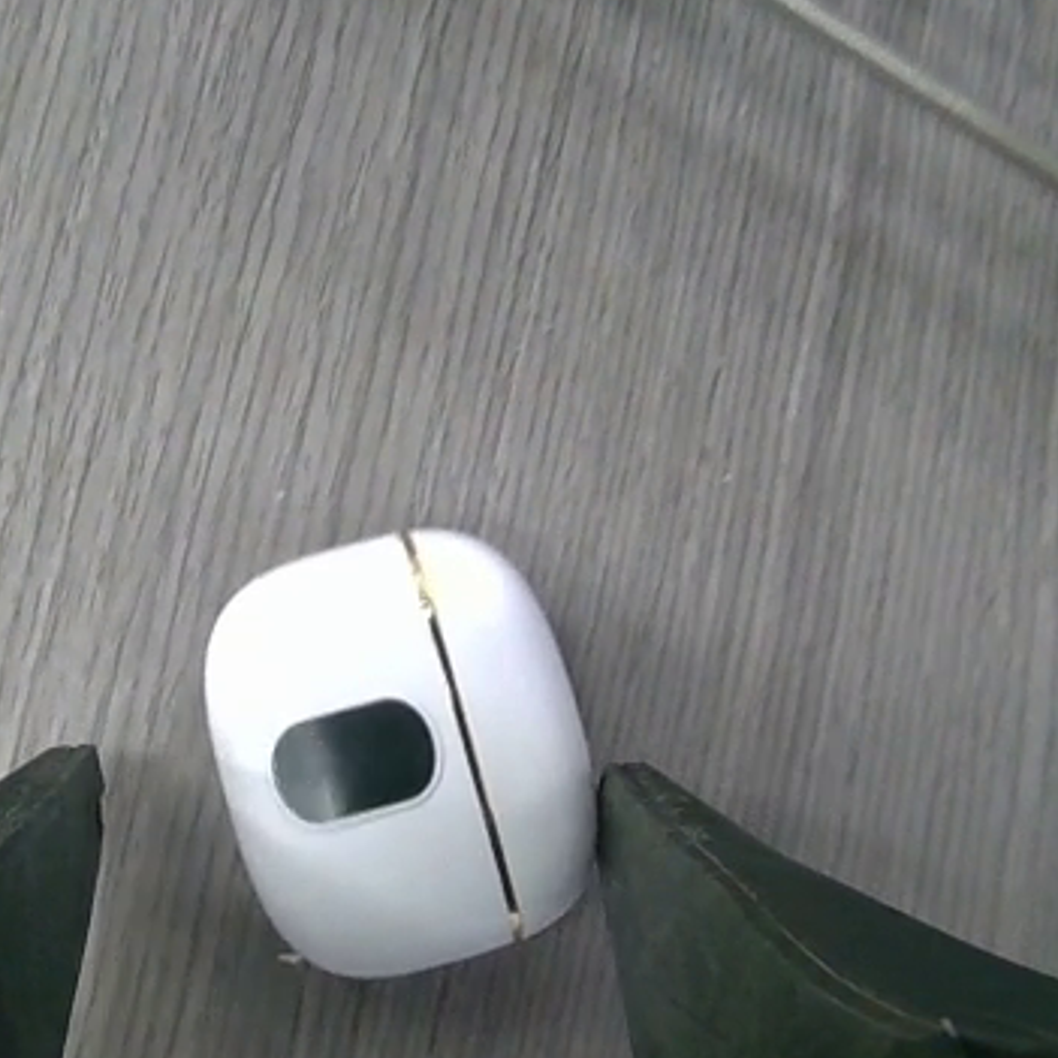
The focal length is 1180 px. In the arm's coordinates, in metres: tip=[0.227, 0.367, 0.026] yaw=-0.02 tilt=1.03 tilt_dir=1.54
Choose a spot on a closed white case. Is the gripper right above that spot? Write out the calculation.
Closed white case: at (390, 758)
Spot straight below the gripper: (341, 791)
Gap right in the image: about 0.006 m
Gap up in the image: about 0.004 m
Image right, in the arm's axes = (cos(yaw), sin(yaw)) = (cos(-0.02), sin(-0.02)) = (1.000, -0.020)
Image up, in the arm's axes = (-sin(yaw), cos(yaw)) = (0.020, 1.000)
Move = gap right * image right + gap up * image up = 0.006 * (1.000, -0.020) + 0.004 * (0.020, 1.000) = (0.006, 0.004) m
Goal = tip + move = (0.227, 0.367) + (0.006, 0.004) = (0.233, 0.371) m
Length of the move = sqrt(0.006^2 + 0.004^2) = 0.007 m
Lined up (within 0.02 m)? 0.007 < 0.02, so yes
